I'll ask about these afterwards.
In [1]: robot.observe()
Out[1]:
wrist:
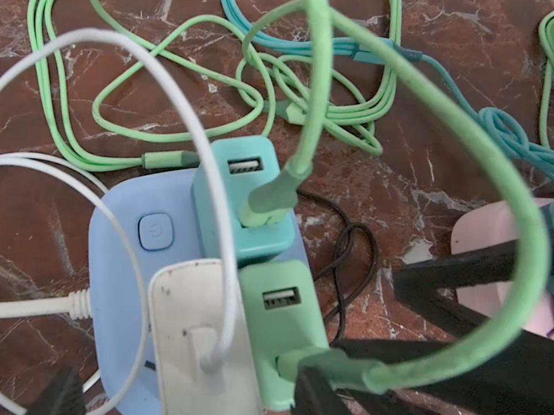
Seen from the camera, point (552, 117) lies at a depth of 302mm.
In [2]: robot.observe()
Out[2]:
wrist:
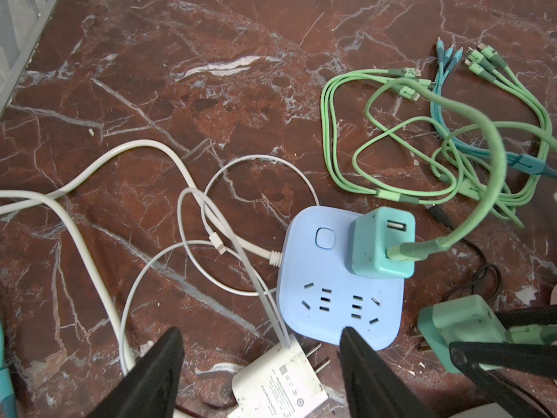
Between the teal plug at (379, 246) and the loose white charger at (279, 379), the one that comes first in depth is the teal plug.
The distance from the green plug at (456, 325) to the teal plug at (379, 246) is 98mm.
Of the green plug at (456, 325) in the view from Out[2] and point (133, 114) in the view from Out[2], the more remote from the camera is point (133, 114) in the view from Out[2].
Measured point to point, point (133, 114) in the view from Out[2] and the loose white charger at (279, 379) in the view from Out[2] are 274mm apart.
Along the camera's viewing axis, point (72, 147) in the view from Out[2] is 227mm out.
